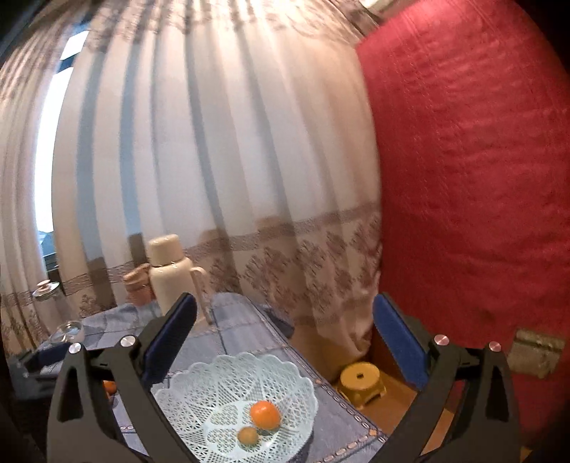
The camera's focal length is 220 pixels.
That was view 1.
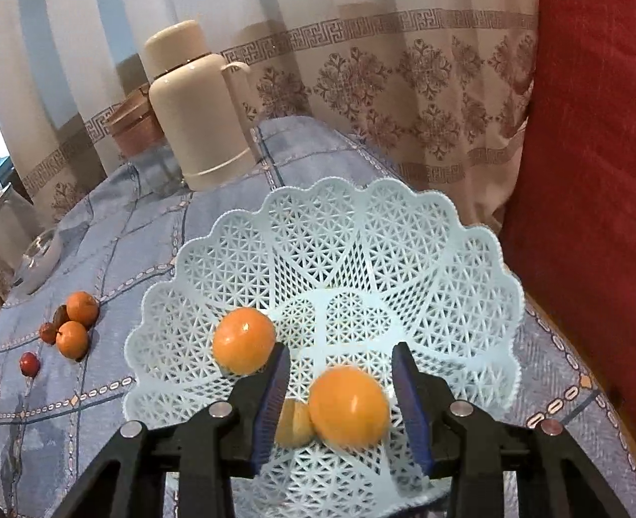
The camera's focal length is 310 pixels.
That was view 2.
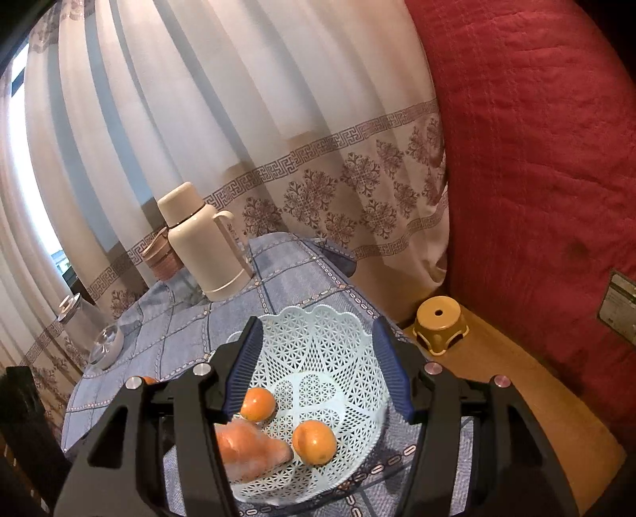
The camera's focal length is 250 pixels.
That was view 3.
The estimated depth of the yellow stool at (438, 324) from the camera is 89.5 cm.
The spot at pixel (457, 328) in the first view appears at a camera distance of 58.6 cm.
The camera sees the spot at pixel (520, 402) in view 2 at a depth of 12.8 cm.
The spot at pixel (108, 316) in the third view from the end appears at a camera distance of 50.5 cm.
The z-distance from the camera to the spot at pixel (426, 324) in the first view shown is 73.2 cm.
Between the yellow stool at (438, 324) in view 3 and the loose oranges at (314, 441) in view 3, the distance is 90.1 cm.
